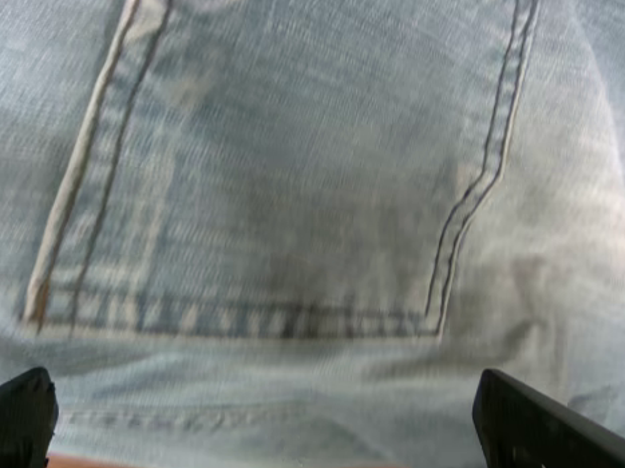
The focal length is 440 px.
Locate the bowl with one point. Not in this picture.
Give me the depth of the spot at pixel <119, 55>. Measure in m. 0.112
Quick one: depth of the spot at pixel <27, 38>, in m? 0.103
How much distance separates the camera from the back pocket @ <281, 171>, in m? 0.146
